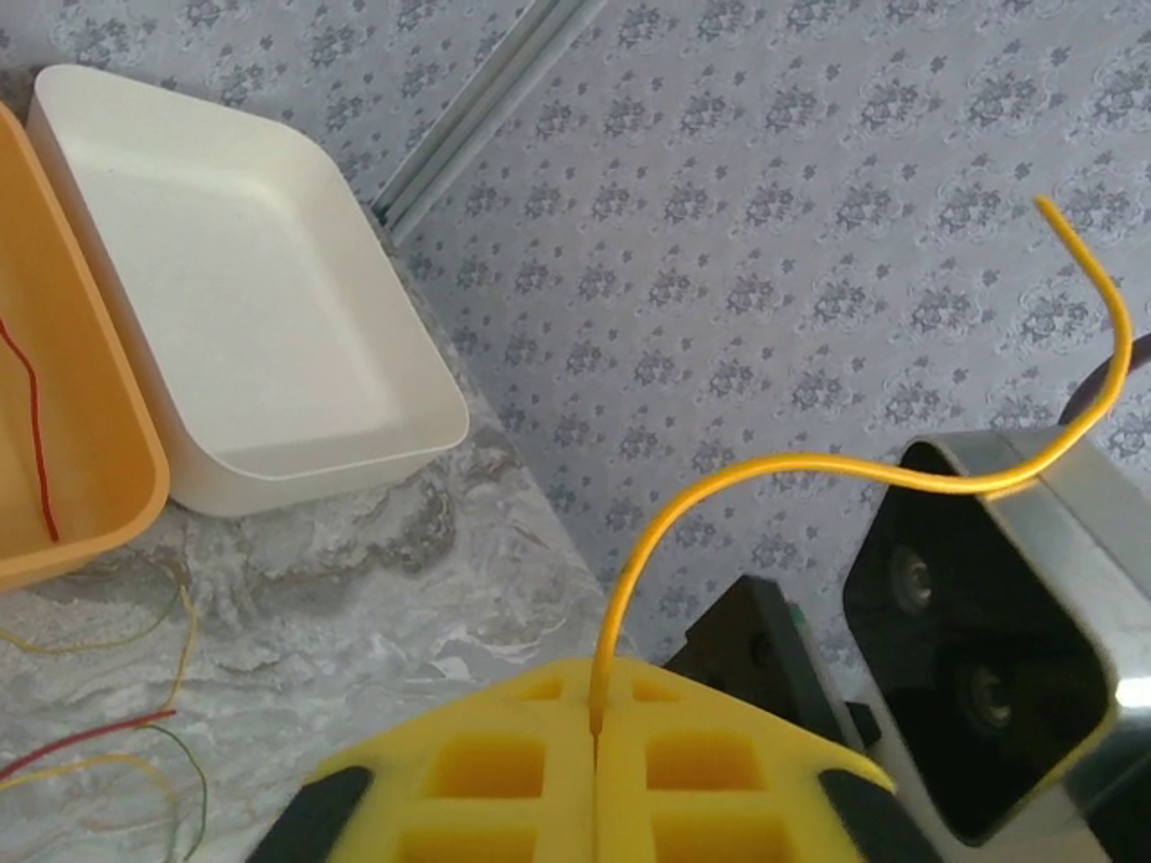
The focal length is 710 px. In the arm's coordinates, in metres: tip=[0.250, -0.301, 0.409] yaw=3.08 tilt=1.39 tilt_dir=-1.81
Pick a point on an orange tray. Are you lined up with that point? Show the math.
Orange tray: pixel (105, 462)
Where the gripper would land if lowered straight down: below the picture
Offset right in the picture ≈ -0.076 m
Offset up in the picture ≈ 0.264 m
Picture right, in the arm's axes = (cos(yaw), sin(yaw)) = (cos(3.08), sin(3.08)) = (-0.998, 0.062)
Picture up, in the arm's axes = (-sin(yaw), cos(yaw)) = (-0.062, -0.998)
Move = offset right · picture right + offset up · picture up = -0.076 · (-0.998, 0.062) + 0.264 · (-0.062, -0.998) = (0.059, -0.268) m
Target = tip + move = (0.250, -0.301) + (0.059, -0.268) = (0.309, -0.569) m
Distance to move = √(0.059² + (-0.268)²) = 0.274 m
Lined up (within 0.02 m)? 0.274 ≥ 0.02, so no
